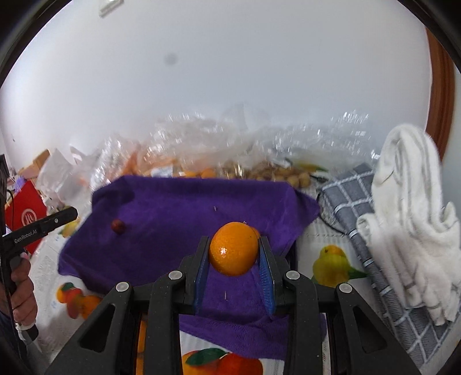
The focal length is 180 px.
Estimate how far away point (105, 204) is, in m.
0.27
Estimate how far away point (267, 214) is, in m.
0.25
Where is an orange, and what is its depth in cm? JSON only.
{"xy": [233, 249], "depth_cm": 9.9}
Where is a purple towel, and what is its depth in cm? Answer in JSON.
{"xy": [179, 208], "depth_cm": 28.2}
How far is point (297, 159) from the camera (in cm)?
30.1
